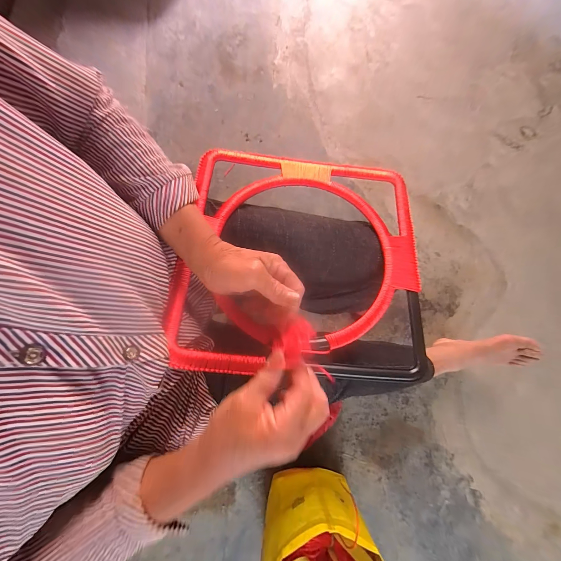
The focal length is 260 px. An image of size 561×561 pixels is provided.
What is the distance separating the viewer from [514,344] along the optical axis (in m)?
0.624

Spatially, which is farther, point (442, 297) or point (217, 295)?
point (442, 297)

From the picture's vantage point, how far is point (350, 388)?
1.679 feet

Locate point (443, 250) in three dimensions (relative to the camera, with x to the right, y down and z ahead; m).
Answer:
(0.519, -0.095, 0.818)

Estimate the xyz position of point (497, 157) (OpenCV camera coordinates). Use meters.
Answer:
(0.765, -0.434, 0.906)

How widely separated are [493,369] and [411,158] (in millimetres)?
691

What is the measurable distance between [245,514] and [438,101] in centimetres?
143.7

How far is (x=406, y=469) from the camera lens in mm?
684

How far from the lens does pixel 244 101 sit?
92.2 centimetres

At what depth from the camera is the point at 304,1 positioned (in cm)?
101.8

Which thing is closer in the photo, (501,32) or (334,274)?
(334,274)

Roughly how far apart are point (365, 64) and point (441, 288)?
872mm

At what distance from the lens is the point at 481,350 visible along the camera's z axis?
64.4 cm

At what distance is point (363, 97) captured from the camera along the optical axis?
0.912 metres

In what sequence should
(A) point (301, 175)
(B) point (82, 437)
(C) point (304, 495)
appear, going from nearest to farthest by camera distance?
1. (B) point (82, 437)
2. (A) point (301, 175)
3. (C) point (304, 495)

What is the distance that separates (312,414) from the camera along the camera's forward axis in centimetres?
24.6

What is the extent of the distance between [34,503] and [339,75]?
4.269 feet

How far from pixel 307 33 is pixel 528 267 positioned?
3.856 ft

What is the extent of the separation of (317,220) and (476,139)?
3.112ft

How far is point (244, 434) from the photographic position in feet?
0.736

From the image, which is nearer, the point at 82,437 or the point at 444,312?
the point at 82,437

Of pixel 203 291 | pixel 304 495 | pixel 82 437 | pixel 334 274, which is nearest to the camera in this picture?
pixel 82 437

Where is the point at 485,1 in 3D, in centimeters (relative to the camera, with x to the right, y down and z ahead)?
(78.2, -106.3, 98.2)
